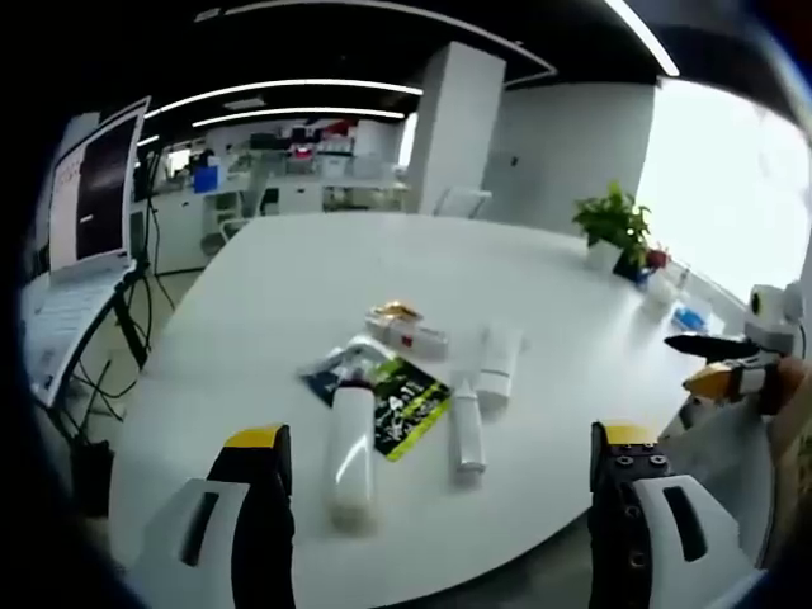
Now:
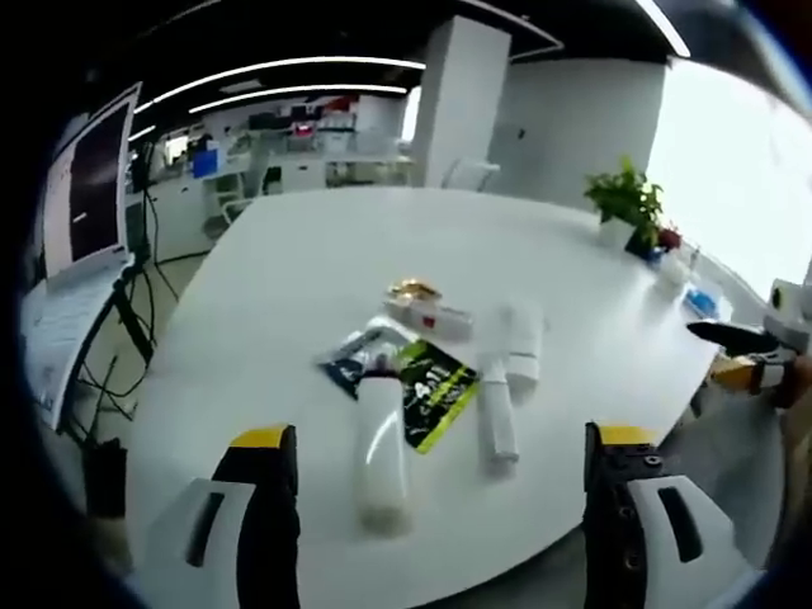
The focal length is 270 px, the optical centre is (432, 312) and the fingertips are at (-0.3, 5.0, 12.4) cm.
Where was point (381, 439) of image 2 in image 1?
[351, 446]
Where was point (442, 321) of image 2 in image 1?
[419, 341]
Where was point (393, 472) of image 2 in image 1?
[361, 477]
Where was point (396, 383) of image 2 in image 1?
[368, 395]
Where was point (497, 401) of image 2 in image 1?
[467, 415]
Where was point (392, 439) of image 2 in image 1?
[362, 446]
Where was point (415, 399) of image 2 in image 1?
[389, 411]
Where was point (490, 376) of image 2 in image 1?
[461, 391]
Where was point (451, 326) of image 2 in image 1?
[427, 345]
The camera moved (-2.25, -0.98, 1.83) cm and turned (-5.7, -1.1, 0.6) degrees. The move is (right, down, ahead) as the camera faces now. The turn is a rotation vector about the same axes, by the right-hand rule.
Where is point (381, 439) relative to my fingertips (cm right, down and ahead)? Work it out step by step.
Match in image 1: (351, 446)
Lens distortion: too large to triangulate
Depth ≈ 19.0 cm
Right of the camera ≈ -3.9 cm
Down from the camera ≈ 9.8 cm
Offset = (right, down, depth) - fingertips = (-3.9, 9.8, 19.0) - (-0.3, 5.0, 12.4) = (-3.6, 4.8, 6.6) cm
Between the fingers? no
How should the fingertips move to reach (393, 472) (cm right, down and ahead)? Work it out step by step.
Match in image 1: (361, 477)
Lens distortion: too large to triangulate
Depth ≈ 17.1 cm
Right of the camera ≈ -2.8 cm
Down from the camera ≈ 11.7 cm
Offset = (right, down, depth) - fingertips = (-2.8, 11.7, 17.1) - (-0.3, 5.0, 12.4) = (-2.5, 6.7, 4.7) cm
Between the fingers? no
